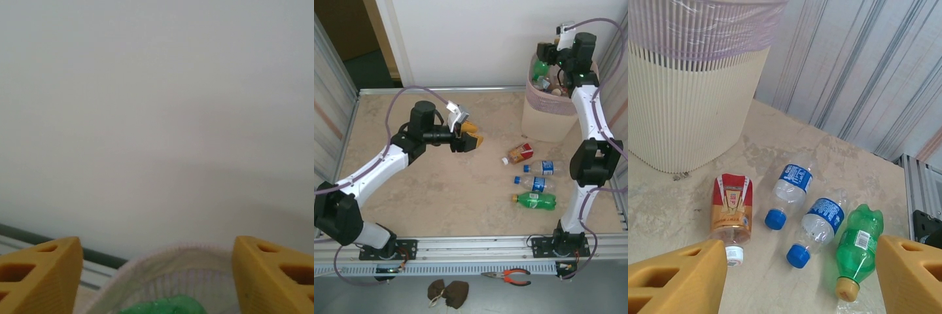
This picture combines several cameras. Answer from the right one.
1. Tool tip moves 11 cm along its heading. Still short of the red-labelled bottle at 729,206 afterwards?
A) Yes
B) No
A
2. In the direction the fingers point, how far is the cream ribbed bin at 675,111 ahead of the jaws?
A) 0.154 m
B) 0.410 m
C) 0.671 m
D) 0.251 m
D
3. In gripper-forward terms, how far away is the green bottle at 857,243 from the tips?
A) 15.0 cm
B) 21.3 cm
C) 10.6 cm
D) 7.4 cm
B
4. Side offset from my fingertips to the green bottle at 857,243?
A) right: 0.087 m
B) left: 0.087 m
A
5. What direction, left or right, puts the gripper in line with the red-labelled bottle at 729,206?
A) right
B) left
B
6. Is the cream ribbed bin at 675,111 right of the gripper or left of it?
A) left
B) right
A
